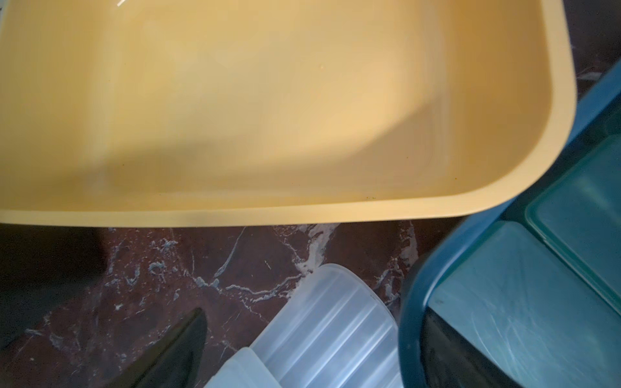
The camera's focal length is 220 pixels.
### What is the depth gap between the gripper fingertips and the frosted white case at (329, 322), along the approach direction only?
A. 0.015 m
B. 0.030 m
B

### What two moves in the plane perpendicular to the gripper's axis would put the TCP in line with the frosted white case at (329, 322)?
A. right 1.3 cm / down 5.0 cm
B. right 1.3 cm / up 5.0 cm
A

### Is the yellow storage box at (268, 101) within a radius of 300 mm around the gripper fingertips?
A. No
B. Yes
B

